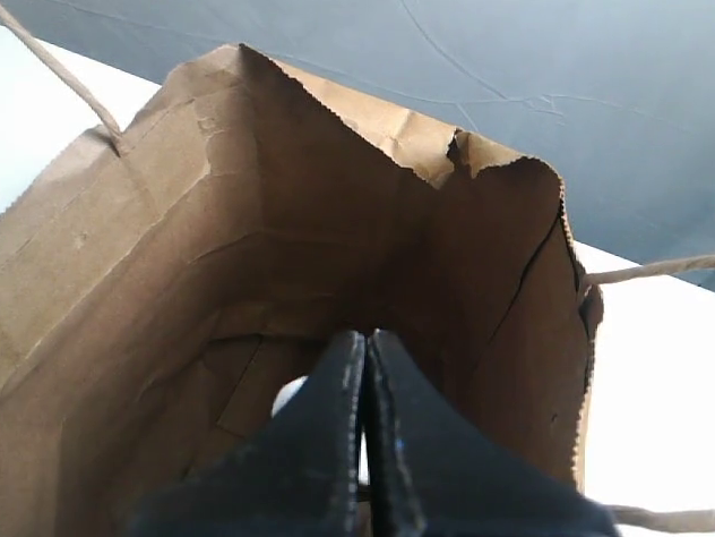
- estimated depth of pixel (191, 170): 25.4 centimeters
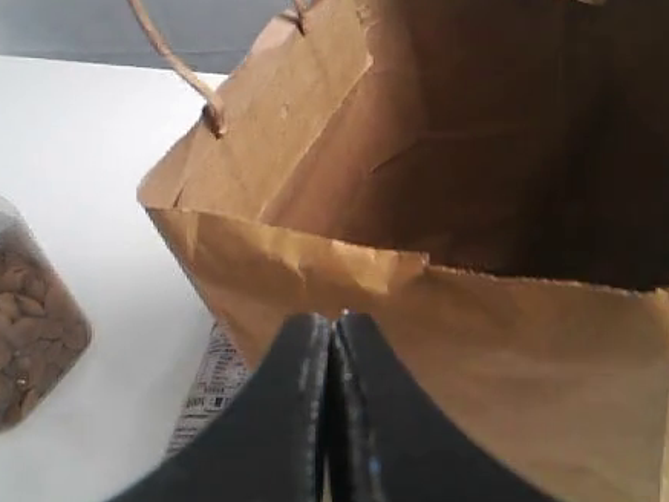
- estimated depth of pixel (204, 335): 53.8 centimeters
